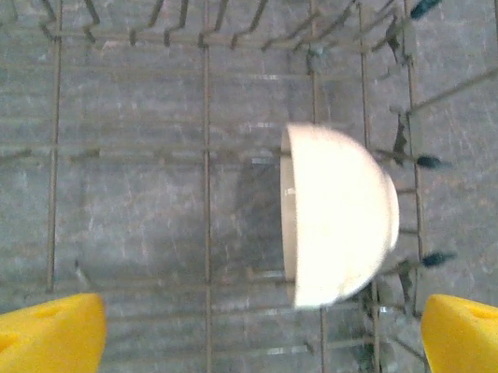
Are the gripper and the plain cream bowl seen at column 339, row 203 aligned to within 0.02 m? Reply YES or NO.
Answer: NO
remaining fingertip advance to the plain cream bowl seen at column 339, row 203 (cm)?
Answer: Around 9.4 cm
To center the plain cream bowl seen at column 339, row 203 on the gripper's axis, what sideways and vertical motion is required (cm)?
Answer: Right: 3.9 cm, down: 2.3 cm
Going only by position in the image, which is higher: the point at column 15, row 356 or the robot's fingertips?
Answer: The robot's fingertips
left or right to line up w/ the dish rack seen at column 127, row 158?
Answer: Left
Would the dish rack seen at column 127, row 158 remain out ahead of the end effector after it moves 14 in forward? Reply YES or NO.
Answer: NO
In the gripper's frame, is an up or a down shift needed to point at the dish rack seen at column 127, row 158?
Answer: Down
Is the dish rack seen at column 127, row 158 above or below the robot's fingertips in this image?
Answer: Above
